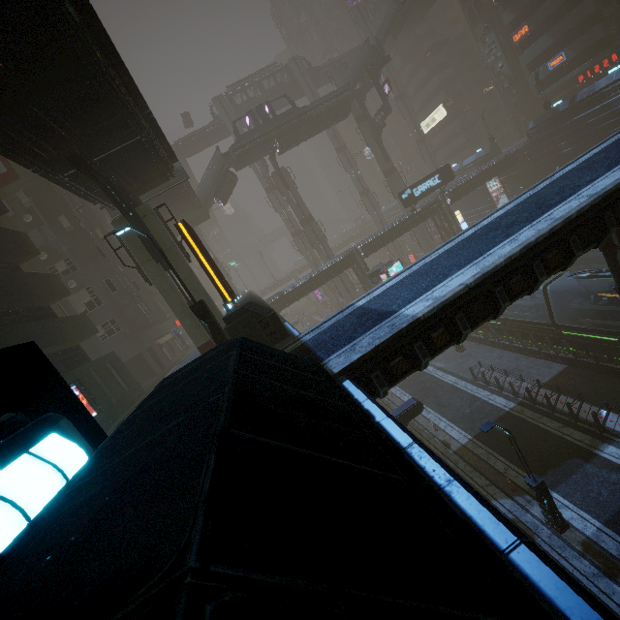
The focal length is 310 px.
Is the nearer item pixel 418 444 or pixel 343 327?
pixel 418 444

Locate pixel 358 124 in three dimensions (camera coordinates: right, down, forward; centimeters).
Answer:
(751, -2846, 4756)

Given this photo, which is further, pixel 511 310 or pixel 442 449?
pixel 511 310

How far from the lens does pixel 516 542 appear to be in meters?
2.30

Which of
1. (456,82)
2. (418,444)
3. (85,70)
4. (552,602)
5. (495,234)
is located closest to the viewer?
(552,602)

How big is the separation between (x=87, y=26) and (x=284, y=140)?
34.2 metres

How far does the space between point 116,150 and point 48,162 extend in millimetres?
2810

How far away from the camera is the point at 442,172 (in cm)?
3731

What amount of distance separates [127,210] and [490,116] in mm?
73679

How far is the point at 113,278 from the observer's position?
26.4m

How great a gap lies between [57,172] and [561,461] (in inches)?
1050

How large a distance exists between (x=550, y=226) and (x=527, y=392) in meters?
14.7

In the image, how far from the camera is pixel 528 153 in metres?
40.7

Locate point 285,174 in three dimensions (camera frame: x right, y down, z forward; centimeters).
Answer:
(-367, -2008, 4606)

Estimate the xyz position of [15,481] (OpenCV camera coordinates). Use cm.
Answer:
(-136, 80, 144)

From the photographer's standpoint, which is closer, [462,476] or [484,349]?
[462,476]

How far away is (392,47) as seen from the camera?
62.7 meters

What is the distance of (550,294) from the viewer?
66.1 feet

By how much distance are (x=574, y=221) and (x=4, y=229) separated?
86.7ft

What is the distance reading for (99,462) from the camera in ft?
6.25

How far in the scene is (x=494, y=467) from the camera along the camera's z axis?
53.5ft

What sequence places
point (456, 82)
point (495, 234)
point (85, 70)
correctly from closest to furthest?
point (495, 234), point (85, 70), point (456, 82)

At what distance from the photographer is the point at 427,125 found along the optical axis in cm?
6731
